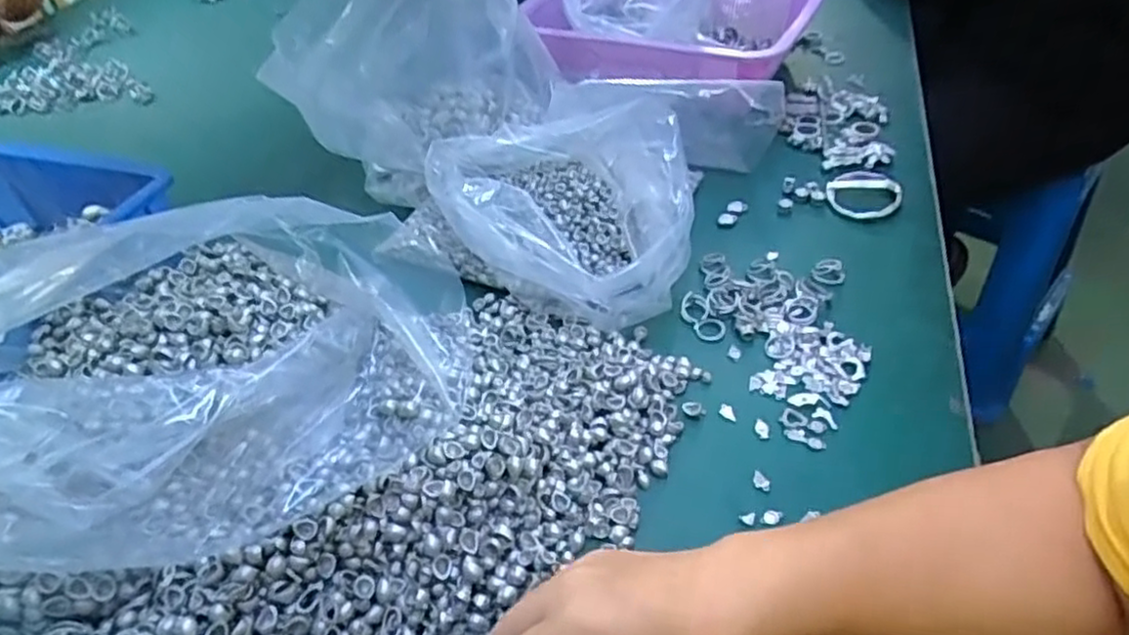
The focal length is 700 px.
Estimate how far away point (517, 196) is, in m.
0.510
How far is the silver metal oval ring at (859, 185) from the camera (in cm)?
58.7
